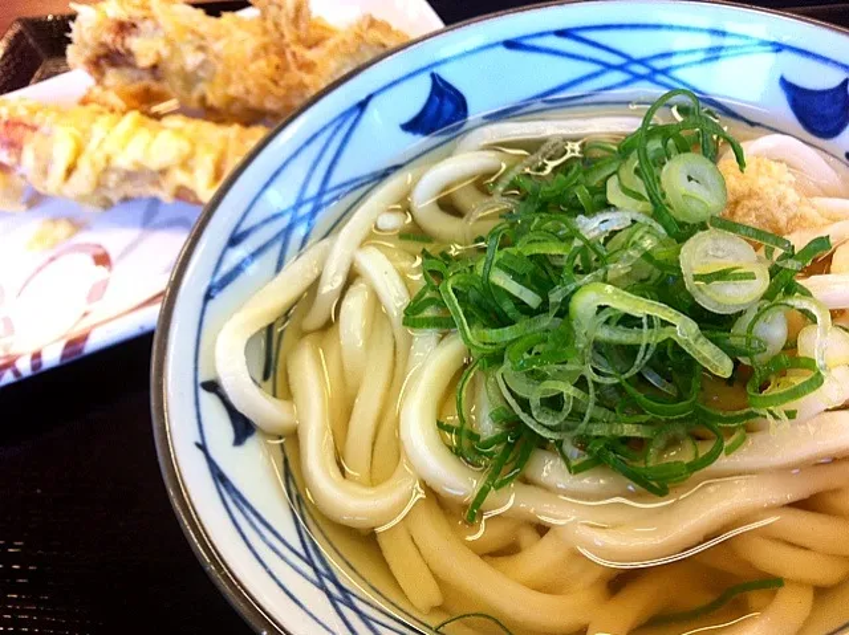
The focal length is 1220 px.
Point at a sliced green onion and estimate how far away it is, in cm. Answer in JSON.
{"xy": [655, 309], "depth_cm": 23.6}
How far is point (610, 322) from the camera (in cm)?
24.1
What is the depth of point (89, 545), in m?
0.286
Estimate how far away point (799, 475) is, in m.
0.251
